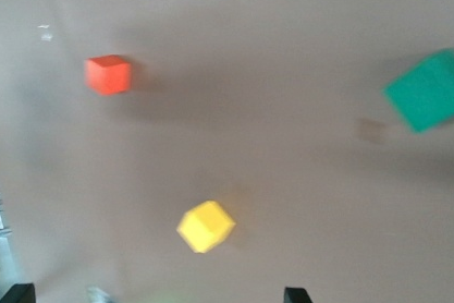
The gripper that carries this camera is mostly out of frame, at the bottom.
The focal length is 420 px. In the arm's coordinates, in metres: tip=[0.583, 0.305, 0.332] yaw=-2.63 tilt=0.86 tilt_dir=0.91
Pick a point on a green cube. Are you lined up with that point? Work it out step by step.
Green cube: at (433, 92)
Spot straight below the gripper: (430, 116)
Gap right in the picture ≈ -0.001 m
Gap up in the picture ≈ 0.020 m
Picture right, in the arm's axes = (cos(yaw), sin(yaw)) = (cos(-2.63), sin(-2.63)) = (-0.872, -0.490)
Picture up, in the arm's axes = (-sin(yaw), cos(yaw)) = (0.490, -0.872)
Move = gap right × picture right + gap up × picture up = -0.001 × (-0.872, -0.490) + 0.020 × (0.490, -0.872) = (0.011, -0.017) m
Goal = tip + move = (0.583, 0.305) + (0.011, -0.017) = (0.594, 0.288) m
Length of the move = √(0.011² + (-0.017)²) = 0.02025 m
Lined up (within 0.02 m)? 0.02025 ≥ 0.02, so no
